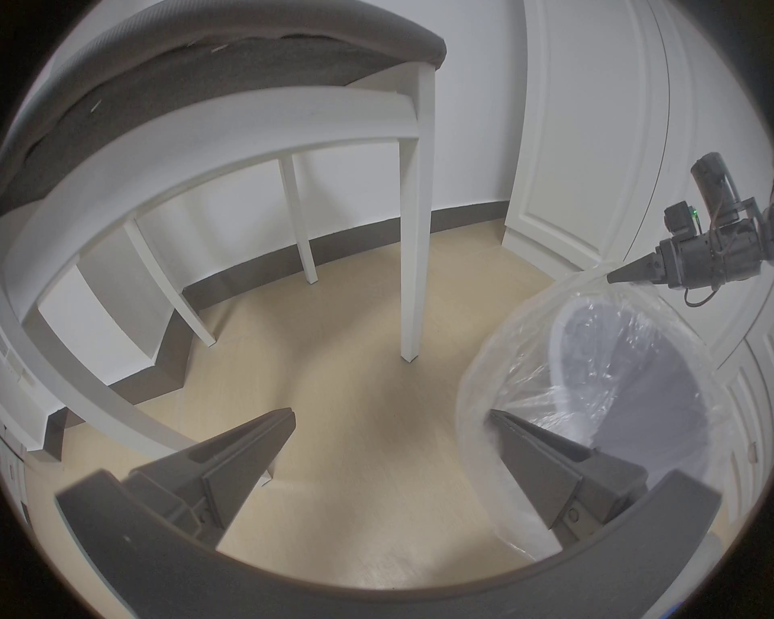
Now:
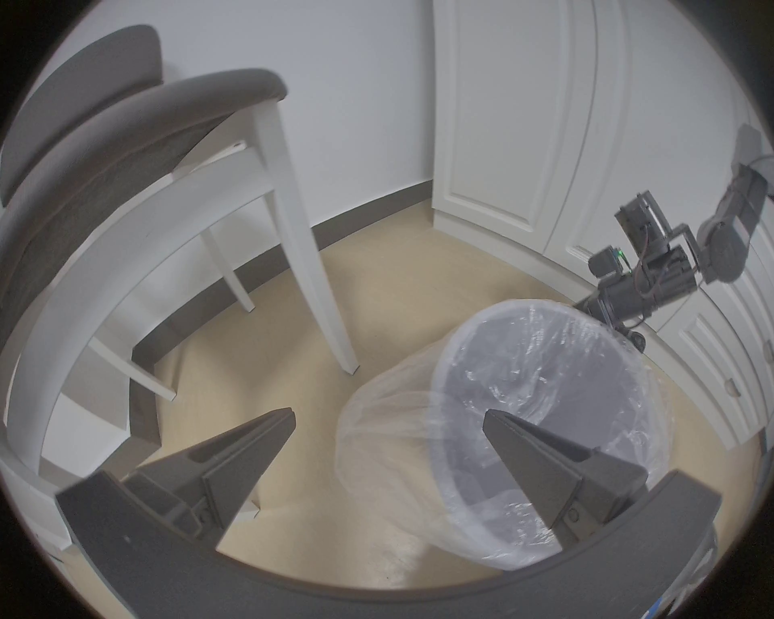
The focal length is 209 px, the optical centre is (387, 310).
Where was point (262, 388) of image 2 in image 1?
[311, 356]
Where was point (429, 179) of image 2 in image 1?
[505, 199]
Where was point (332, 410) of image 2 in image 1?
[382, 393]
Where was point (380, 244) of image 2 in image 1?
[450, 250]
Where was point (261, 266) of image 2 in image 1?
[331, 245]
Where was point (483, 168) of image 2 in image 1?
[562, 193]
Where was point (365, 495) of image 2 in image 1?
[397, 490]
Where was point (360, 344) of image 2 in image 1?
[421, 336]
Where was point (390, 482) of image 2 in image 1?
[428, 482]
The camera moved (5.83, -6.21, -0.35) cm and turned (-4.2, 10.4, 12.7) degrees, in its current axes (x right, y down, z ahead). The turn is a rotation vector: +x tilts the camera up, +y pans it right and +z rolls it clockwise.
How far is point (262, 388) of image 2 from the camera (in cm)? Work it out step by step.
Same point in image 1: (311, 356)
Lens distortion: too large to triangulate
Depth ≈ 39.1 cm
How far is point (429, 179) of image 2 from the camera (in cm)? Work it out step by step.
Same point in image 1: (505, 199)
Lens distortion: too large to triangulate
Depth ≈ 89.6 cm
